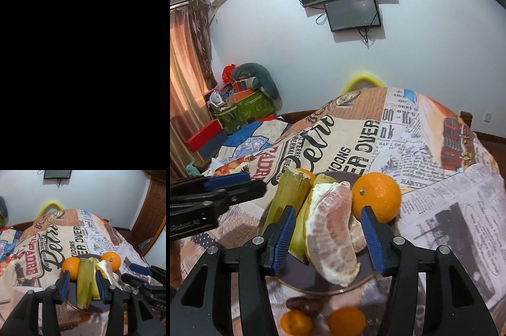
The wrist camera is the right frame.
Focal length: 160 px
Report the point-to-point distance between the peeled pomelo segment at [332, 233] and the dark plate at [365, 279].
about 6.5 cm
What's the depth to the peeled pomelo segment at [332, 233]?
about 15.4 cm
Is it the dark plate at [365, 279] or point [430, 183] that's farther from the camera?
point [430, 183]
